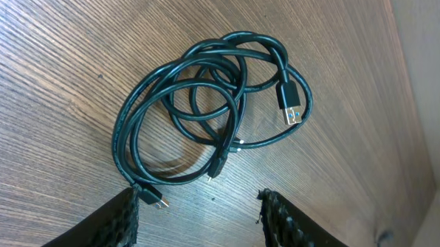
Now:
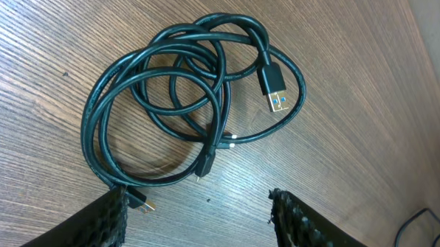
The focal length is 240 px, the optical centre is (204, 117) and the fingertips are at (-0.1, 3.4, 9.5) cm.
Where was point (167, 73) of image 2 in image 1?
[201, 84]
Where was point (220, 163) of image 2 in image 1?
[226, 165]
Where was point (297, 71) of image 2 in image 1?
[307, 87]
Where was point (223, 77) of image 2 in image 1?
[243, 89]
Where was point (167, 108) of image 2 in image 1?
[188, 113]
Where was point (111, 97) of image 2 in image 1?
[148, 104]
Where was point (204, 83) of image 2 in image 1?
[229, 95]
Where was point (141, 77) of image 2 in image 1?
[178, 87]
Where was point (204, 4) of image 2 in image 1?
[227, 18]
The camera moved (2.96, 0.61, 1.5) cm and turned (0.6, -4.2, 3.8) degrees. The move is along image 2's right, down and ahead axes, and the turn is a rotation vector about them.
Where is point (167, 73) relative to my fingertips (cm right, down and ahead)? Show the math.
Match in image 1: (201, 84)
Lens distortion: small
With the camera's turn undone = (201, 84) rotated by (-0.6, 4.2, -3.8) degrees = (216, 86)
Parallax in x = 216 - 167 = 49 px
Pixels from centre = 216 - 204 = 12 px
Depth = (focal length · move right - pixels from centre · move ahead) / parallax = (240 · 2.96 - 12 · 1.5) / 49 = (710.4 - 18) / 49 = 692.4 / 49 = 14.1 cm
Right of the camera = (x - centre x) · depth / focal length = (167 - 204) · 14.1 / 240 = -2.2 cm
Down from the camera = (y - centre y) · depth / focal length = (73 - 117) · 14.1 / 240 = -2.6 cm
Offset = (right, down, depth) - fingertips = (-2.2, -2.6, 14.1) - (-0.1, 3.4, 9.5) = (-2.1, -6.0, 4.6) cm
Between the fingers? no
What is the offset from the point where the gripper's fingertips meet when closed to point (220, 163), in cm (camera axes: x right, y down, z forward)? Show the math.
Match in image 1: (226, 165)
Lens distortion: small
With the camera's turn undone = (226, 165) rotated by (-0.6, 4.2, -3.8) degrees = (247, 166)
Parallax in x = 247 - 220 = 27 px
Pixels from centre = 247 - 204 = 43 px
Depth = (focal length · move right - pixels from centre · move ahead) / parallax = (240 · 2.96 - 43 · 1.5) / 27 = (710.4 - 64.5) / 27 = 645.9 / 27 = 23.9 cm
Right of the camera = (x - centre x) · depth / focal length = (220 - 204) · 23.9 / 240 = 1.6 cm
Down from the camera = (y - centre y) · depth / focal length = (163 - 117) · 23.9 / 240 = 4.6 cm
Offset = (right, down, depth) - fingertips = (1.6, 4.6, 23.9) - (-0.1, 3.4, 9.5) = (1.7, 1.2, 14.4) cm
Between the fingers? no
